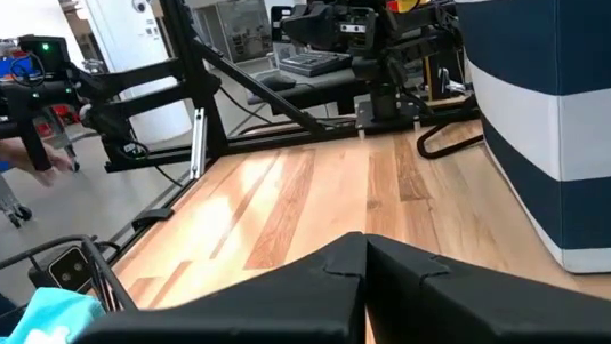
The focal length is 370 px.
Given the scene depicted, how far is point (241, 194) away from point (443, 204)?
31.5 centimetres

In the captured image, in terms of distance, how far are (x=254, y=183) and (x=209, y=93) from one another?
0.252 metres

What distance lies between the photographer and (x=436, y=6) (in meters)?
0.755

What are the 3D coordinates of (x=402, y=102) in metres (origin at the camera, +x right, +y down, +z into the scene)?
(0.201, -0.143, 0.756)

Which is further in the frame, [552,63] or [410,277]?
[552,63]

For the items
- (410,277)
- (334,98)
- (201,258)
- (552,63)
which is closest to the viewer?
(410,277)

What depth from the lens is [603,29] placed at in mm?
206

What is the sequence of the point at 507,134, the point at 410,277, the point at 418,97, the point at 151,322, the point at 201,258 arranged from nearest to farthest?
1. the point at 151,322
2. the point at 410,277
3. the point at 507,134
4. the point at 201,258
5. the point at 418,97

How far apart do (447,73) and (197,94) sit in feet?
1.725

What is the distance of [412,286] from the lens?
0.222ft

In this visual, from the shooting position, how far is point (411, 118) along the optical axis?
0.716m

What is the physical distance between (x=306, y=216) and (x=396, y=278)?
16.41 inches

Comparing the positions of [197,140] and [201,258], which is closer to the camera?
[201,258]

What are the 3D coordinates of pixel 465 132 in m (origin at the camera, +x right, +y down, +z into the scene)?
(0.285, -0.071, 0.644)

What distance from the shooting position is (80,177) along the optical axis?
13.423 ft

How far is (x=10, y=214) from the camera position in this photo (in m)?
3.309

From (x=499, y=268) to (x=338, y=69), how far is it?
927mm

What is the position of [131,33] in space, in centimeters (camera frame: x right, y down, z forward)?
(-203.9, -162.6, 453.5)

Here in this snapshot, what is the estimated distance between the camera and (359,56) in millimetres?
695

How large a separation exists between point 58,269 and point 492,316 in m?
0.476

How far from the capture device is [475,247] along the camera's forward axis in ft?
1.156

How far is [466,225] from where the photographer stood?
0.390 m
